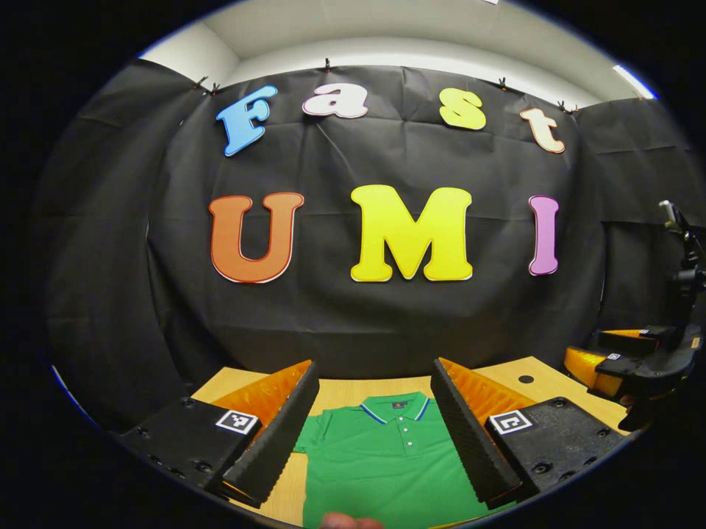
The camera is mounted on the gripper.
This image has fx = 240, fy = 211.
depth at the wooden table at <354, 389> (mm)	555
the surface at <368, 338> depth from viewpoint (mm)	609
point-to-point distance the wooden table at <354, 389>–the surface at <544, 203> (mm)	867
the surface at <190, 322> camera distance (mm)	621
